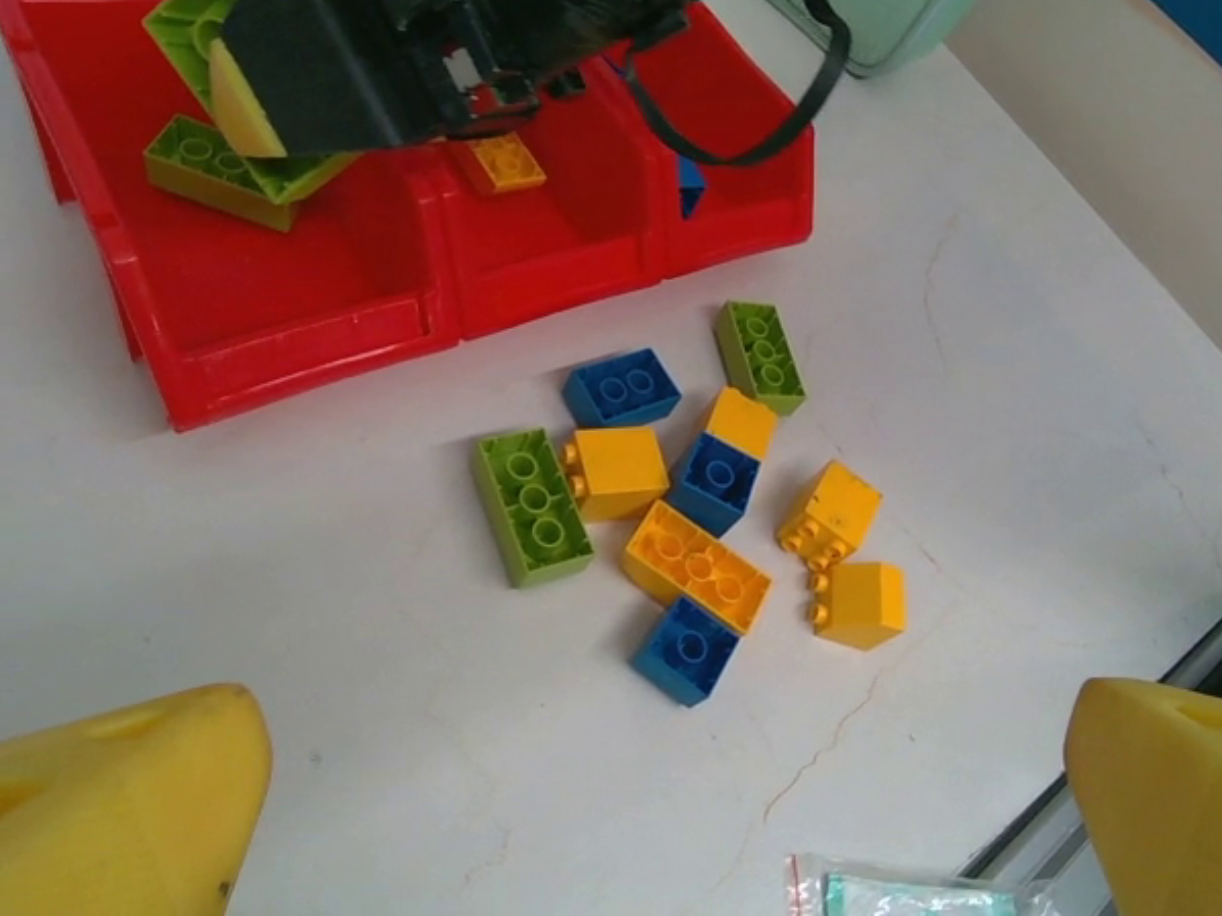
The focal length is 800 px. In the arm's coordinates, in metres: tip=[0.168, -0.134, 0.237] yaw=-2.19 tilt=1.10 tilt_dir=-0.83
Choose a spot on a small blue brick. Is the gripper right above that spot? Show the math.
Small blue brick: pixel (684, 655)
Where the gripper would land: (416, 890)
Gap right in the picture ≈ 0.091 m
Gap up in the picture ≈ 0.084 m
Picture right, in the arm's axes = (cos(yaw), sin(yaw)) = (cos(-2.19), sin(-2.19)) = (-0.580, -0.814)
Picture up, in the arm's axes = (-sin(yaw), cos(yaw)) = (0.814, -0.580)
Move = gap right · picture right + gap up · picture up = 0.091 · (-0.580, -0.814) + 0.084 · (0.814, -0.580) = (0.016, -0.123) m
Target = tip + move = (0.168, -0.134) + (0.016, -0.123) = (0.184, -0.257) m
Length of the move = √(0.016² + (-0.123)²) = 0.124 m
Lined up (within 0.02 m)? 0.124 ≥ 0.02, so no
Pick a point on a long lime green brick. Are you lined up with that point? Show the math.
Long lime green brick: pixel (543, 543)
Where the gripper would land: (416, 890)
Gap right in the picture ≈ 0.029 m
Gap up in the picture ≈ 0.123 m
Picture right, in the arm's axes = (cos(yaw), sin(yaw)) = (cos(-2.19), sin(-2.19)) = (-0.580, -0.814)
Picture up, in the arm's axes = (-sin(yaw), cos(yaw)) = (0.814, -0.580)
Move = gap right · picture right + gap up · picture up = 0.029 · (-0.580, -0.814) + 0.123 · (0.814, -0.580) = (0.083, -0.095) m
Target = tip + move = (0.168, -0.134) + (0.083, -0.095) = (0.251, -0.229) m
Length of the move = √(0.083² + (-0.095)²) = 0.126 m
Lined up (within 0.02 m)? 0.126 ≥ 0.02, so no
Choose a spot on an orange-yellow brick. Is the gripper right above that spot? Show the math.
Orange-yellow brick: pixel (676, 557)
Where the gripper would land: (416, 890)
Gap right in the picture ≈ 0.089 m
Gap up in the picture ≈ 0.128 m
Picture right, in the arm's axes = (cos(yaw), sin(yaw)) = (cos(-2.19), sin(-2.19)) = (-0.580, -0.814)
Picture up, in the arm's axes = (-sin(yaw), cos(yaw)) = (0.814, -0.580)
Move = gap right · picture right + gap up · picture up = 0.089 · (-0.580, -0.814) + 0.128 · (0.814, -0.580) = (0.053, -0.147) m
Target = tip + move = (0.168, -0.134) + (0.053, -0.147) = (0.221, -0.281) m
Length of the move = √(0.053² + (-0.147)²) = 0.156 m
Lined up (within 0.02 m)? 0.156 ≥ 0.02, so no
